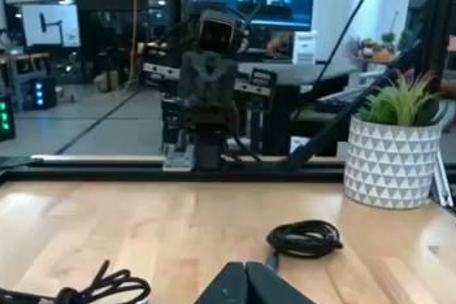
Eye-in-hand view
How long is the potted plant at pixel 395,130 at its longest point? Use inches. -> about 8.0 in
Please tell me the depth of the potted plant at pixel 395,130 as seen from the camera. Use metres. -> about 0.607 m
